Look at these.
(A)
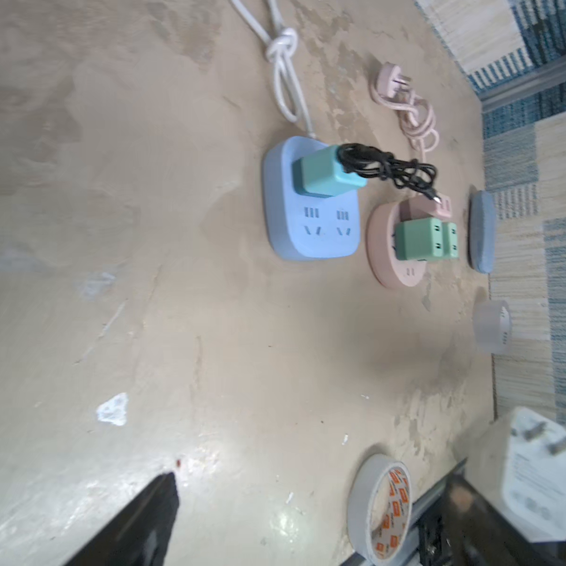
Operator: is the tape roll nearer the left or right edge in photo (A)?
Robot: Right
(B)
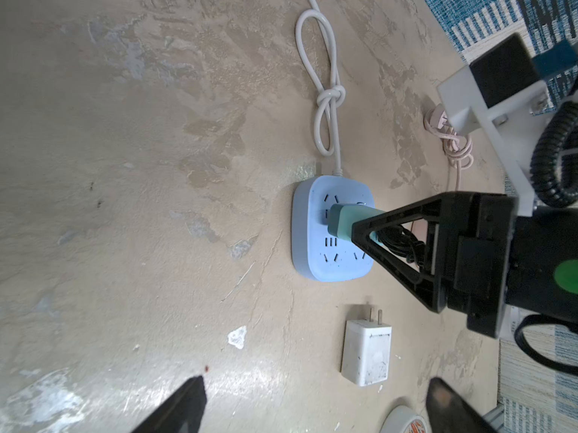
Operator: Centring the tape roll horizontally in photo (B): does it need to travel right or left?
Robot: Left
